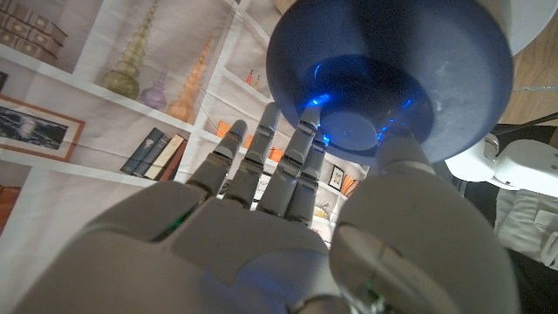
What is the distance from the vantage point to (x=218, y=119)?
20.20 inches

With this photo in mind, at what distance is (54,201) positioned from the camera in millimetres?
346

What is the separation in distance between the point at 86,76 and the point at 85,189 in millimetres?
192

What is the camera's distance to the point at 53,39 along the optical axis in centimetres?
31.6

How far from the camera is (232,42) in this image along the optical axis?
506mm

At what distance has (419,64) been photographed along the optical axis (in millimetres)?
91

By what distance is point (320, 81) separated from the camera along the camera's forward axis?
0.12 meters

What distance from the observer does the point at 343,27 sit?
0.09 meters

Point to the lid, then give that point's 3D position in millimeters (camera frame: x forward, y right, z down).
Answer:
(392, 78), at (100, 57, -40)

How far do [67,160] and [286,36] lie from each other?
0.46m

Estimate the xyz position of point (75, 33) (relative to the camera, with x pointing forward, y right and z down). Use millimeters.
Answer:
(331, -350, -204)

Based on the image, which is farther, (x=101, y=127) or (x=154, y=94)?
(x=154, y=94)

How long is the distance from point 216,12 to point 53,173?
0.45 m

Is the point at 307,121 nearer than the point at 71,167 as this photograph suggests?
Yes

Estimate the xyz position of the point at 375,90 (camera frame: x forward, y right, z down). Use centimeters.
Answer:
(10.7, 5.1, -3.7)

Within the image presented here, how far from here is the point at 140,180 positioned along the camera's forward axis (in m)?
0.42

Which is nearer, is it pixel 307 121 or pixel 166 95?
pixel 307 121

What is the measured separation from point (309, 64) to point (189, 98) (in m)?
0.43
